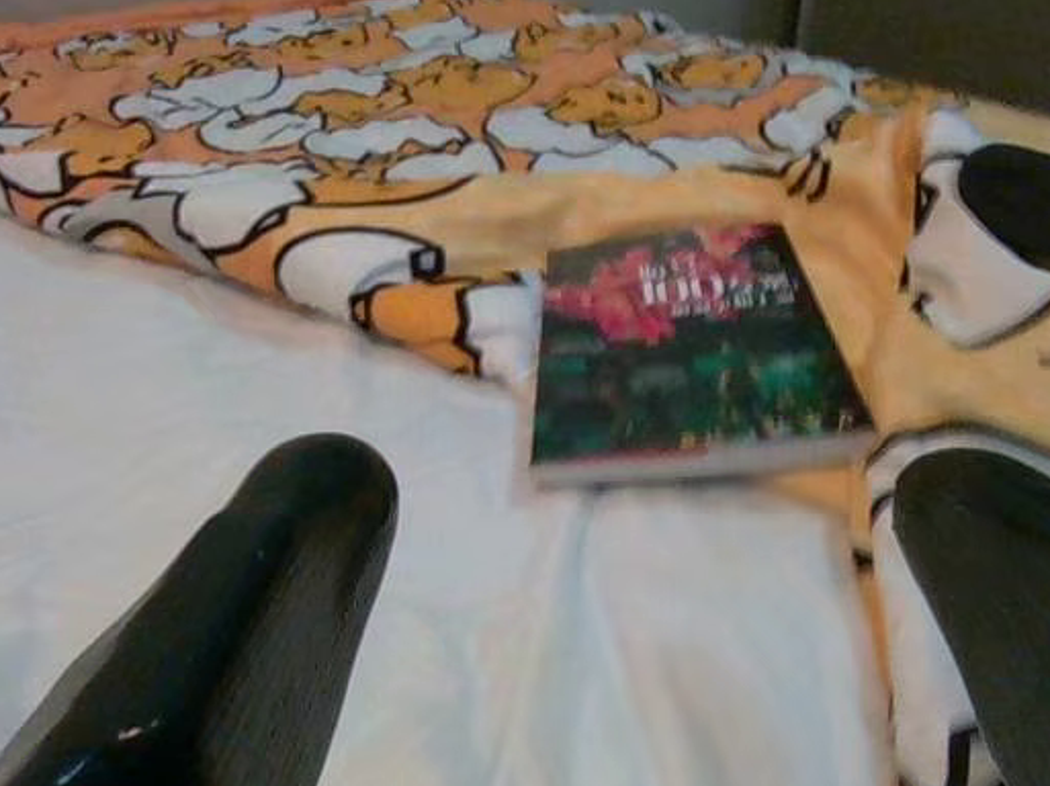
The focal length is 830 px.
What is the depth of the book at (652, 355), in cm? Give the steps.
True size ≈ 13.7 cm
Edge pixels: (539, 364), (833, 342)
Apparent size = √((833 − 539)² + (364 − 342)²) = 295 px
Depth = focal length × true size / apparent size = 830 × 13.7 / 295 = 38.5 cm
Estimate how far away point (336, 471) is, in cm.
9.0
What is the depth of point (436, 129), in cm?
70.0
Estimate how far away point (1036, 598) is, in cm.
7.6
